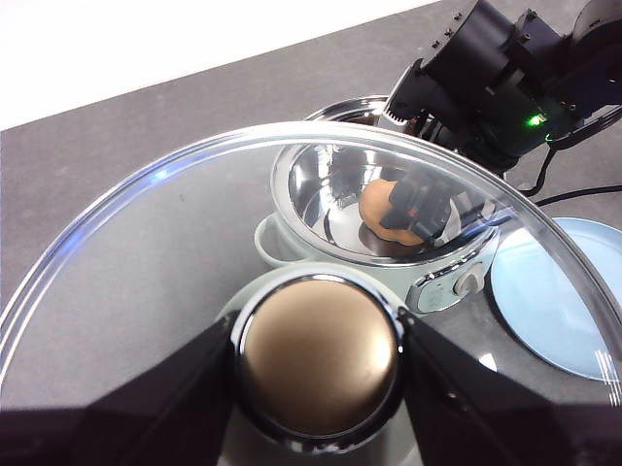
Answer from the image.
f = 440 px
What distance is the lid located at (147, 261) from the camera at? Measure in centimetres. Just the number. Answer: 57.0
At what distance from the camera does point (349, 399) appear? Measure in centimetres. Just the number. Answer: 10.0
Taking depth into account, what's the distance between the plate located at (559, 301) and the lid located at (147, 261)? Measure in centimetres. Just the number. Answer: 49.8
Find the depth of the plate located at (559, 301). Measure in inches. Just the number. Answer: 19.7
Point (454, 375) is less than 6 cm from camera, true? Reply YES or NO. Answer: NO
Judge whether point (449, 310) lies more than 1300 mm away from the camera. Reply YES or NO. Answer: NO
